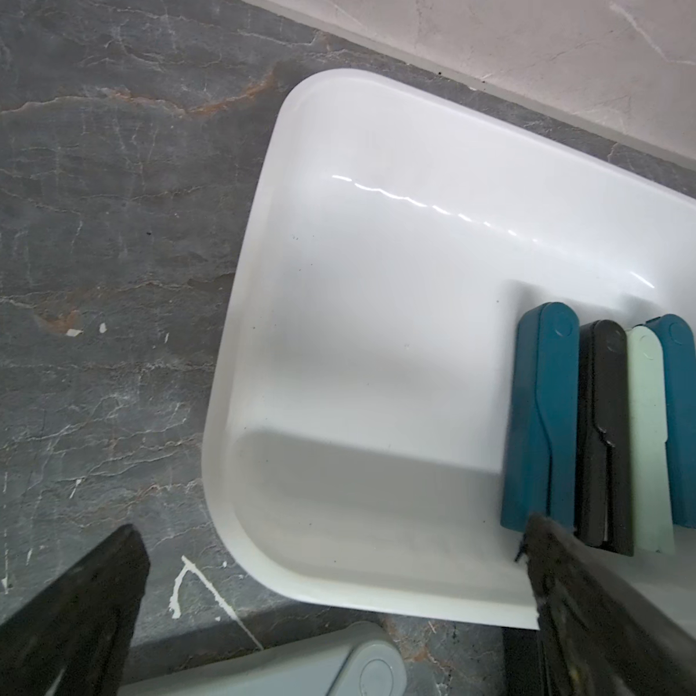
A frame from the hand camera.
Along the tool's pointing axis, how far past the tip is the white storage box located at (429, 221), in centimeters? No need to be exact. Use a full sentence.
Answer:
For the fingertips to be even with the white storage box located at (429, 221), the arm must advance 22 centimeters.
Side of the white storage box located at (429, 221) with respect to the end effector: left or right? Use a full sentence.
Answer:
Aligning the TCP with the white storage box located at (429, 221) requires a shift to the right.
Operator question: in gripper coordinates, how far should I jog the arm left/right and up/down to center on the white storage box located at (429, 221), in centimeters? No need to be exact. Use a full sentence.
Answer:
To center the white storage box located at (429, 221) on the tool axis, the gripper moves 7 centimeters to the right and 3 centimeters up.
